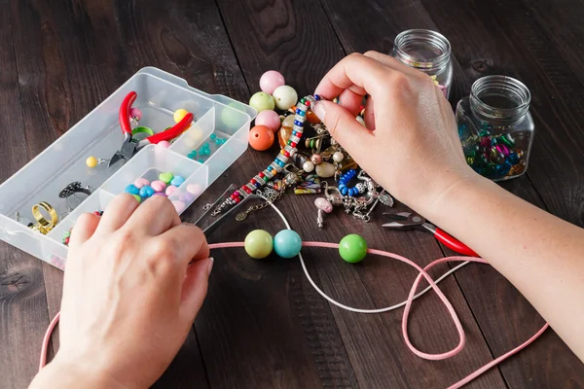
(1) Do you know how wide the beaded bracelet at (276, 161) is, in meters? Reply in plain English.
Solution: 0.009 meters or so.
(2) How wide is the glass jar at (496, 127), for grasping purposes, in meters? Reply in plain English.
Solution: The glass jar at (496, 127): about 0.058 meters.
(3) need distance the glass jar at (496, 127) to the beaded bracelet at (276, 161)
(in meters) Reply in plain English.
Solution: Close to 0.171 meters.
